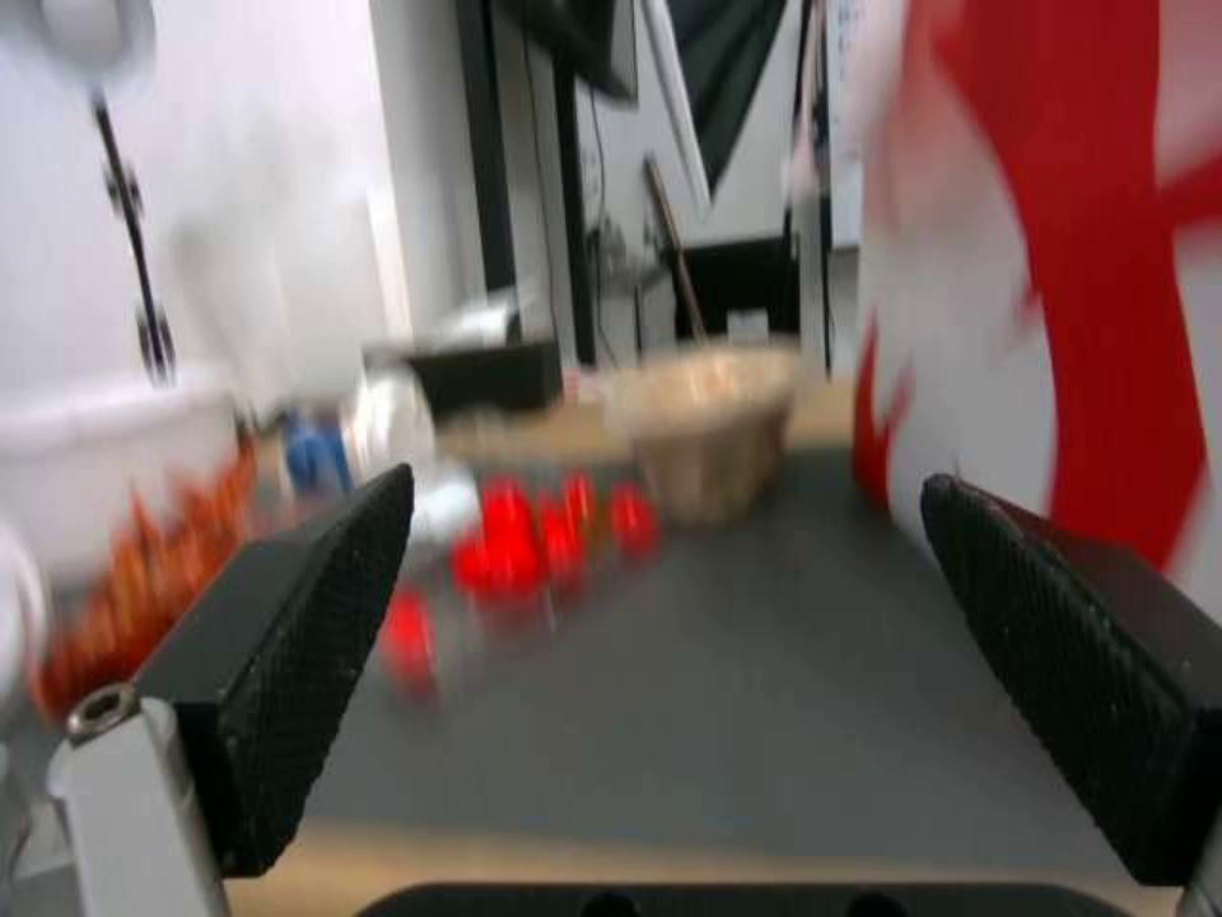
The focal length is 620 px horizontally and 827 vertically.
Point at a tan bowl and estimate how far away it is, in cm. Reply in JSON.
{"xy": [702, 415], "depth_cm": 39.2}
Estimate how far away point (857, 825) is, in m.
0.20
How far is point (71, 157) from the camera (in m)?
0.92
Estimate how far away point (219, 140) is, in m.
0.86
